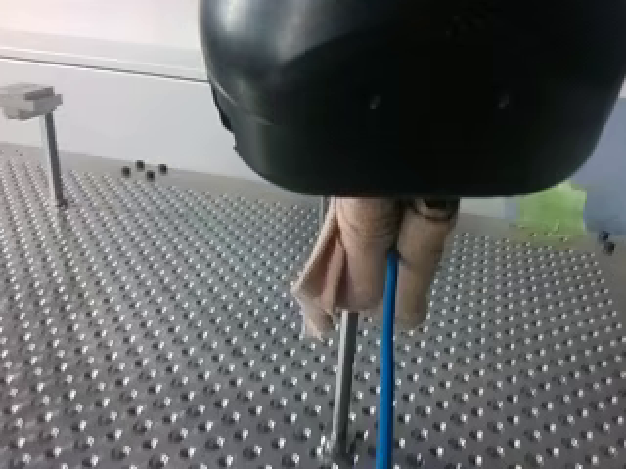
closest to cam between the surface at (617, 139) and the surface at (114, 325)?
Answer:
That would be the surface at (114, 325).
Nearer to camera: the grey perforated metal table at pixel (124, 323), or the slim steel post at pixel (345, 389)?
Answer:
Going with the slim steel post.
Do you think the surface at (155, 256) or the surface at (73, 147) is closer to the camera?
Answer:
The nearer one is the surface at (155, 256).
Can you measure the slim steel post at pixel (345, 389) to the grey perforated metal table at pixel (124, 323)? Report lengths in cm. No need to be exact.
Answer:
Around 18cm.
